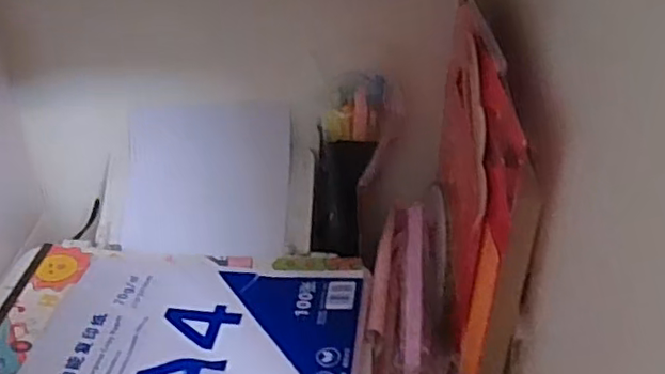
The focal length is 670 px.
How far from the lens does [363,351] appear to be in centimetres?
64.8

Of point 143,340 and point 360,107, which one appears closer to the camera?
point 143,340

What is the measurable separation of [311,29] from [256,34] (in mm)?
68

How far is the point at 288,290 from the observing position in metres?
0.687

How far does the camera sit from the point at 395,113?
79.9 centimetres

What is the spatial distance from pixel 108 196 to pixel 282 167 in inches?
9.07

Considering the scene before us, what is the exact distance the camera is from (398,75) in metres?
0.783

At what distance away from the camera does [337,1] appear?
2.520 ft

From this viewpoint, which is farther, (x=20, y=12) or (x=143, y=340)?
(x=20, y=12)

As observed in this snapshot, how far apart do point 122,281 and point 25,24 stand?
34.4cm

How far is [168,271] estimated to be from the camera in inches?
27.89

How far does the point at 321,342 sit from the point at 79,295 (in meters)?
0.266

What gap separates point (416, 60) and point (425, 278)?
0.254 meters

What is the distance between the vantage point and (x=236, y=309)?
0.663 m

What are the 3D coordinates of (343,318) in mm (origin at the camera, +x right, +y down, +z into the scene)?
(8, 125, 645)

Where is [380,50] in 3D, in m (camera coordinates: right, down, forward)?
(0.052, -0.155, 0.777)

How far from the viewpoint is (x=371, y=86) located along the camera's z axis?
0.736 metres

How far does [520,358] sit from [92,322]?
392mm

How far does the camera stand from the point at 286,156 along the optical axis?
847 millimetres

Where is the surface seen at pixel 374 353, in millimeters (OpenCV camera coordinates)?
(39, 164, 676)
